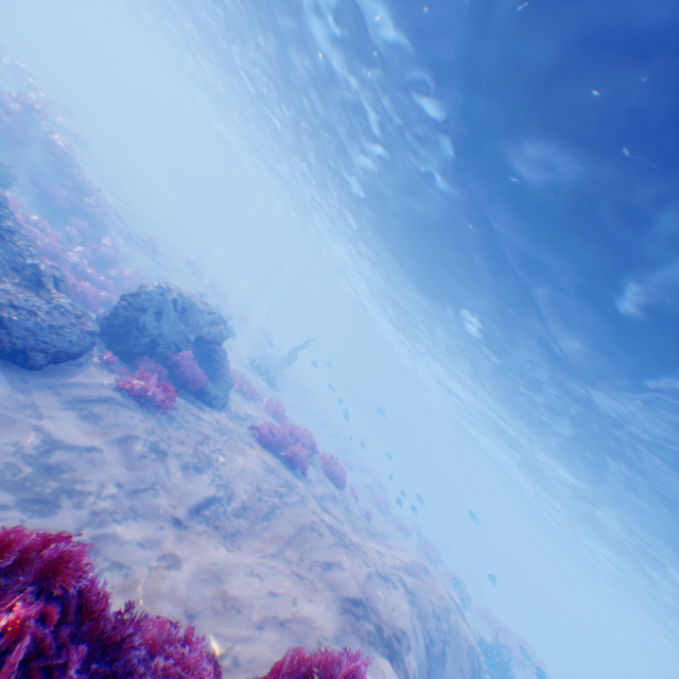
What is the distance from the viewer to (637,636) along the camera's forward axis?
4572 cm

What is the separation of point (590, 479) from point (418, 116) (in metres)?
23.4

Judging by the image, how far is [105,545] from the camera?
4.73m

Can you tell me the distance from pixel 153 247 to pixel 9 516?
868 inches

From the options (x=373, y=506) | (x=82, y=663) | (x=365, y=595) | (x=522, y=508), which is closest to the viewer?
(x=82, y=663)

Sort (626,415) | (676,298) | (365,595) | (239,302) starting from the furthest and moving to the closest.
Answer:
(239,302) > (626,415) > (676,298) > (365,595)

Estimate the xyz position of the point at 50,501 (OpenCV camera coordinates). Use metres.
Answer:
(-4.09, 2.29, 4.80)

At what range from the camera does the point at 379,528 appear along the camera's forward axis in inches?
604

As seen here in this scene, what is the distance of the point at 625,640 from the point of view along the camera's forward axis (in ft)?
190

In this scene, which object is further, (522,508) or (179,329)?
(522,508)

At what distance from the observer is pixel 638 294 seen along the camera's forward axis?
941 centimetres

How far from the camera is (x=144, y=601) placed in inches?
164

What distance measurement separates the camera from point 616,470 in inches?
697

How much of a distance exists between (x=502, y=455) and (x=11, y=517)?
43.9 metres

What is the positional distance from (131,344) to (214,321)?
354 cm

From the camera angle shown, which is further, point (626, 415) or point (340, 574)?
point (626, 415)

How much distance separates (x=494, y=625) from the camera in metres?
23.4

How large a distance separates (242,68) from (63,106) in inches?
651

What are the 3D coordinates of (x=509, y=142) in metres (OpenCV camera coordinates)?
(4.80, -5.55, 9.57)

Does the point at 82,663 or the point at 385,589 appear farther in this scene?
the point at 385,589

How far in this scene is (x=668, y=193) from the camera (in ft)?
23.4

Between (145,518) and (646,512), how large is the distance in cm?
2412

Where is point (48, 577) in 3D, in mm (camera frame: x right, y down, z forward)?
(-1908, 1561, 2225)
